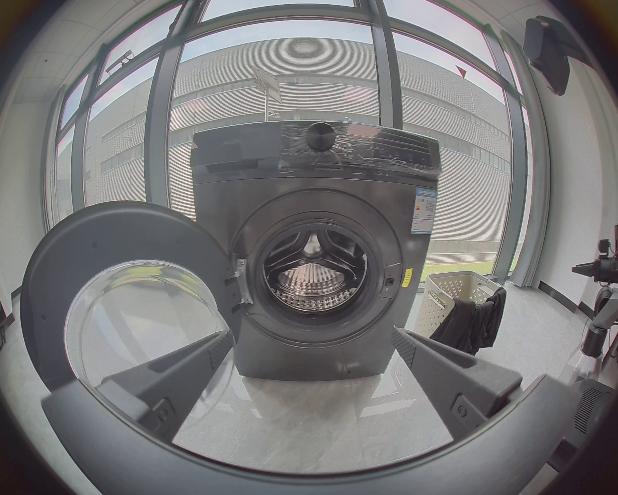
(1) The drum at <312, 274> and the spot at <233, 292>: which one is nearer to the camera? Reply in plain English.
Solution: Of the drum at <312, 274> and the spot at <233, 292>, the one in front from the camera's view is the spot at <233, 292>.
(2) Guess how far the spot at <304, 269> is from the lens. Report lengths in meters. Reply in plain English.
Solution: The depth of the spot at <304, 269> is 0.738 meters.
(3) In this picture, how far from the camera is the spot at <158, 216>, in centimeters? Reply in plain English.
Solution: In camera coordinates, the spot at <158, 216> has a depth of 20.4 centimeters.
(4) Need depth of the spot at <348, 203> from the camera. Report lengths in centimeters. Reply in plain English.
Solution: The distance from the camera to the spot at <348, 203> is 35.7 centimeters.
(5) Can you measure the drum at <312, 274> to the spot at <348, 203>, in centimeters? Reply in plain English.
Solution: The 3D distance between the drum at <312, 274> and the spot at <348, 203> comes to 44.3 centimeters.
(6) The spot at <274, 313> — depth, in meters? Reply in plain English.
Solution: Seen from the camera, the spot at <274, 313> lies at a depth of 0.454 meters.
